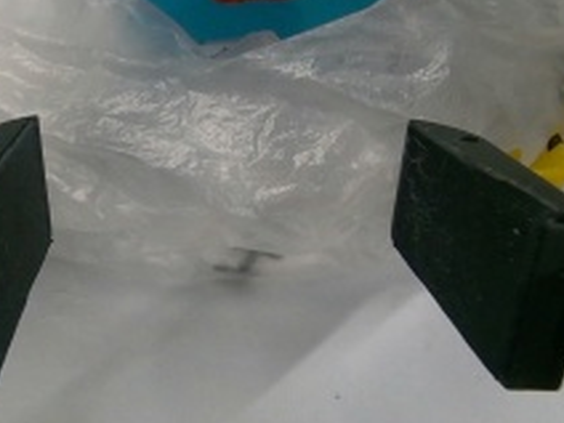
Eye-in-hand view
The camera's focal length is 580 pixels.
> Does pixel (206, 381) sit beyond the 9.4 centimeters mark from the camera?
Yes.
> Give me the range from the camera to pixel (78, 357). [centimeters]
About 14.4 centimeters.
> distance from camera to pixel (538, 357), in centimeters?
About 8.6 centimeters.
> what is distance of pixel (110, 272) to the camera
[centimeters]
About 15.9 centimeters.
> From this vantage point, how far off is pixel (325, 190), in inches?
About 6.9 inches.
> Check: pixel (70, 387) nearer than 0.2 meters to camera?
Yes.
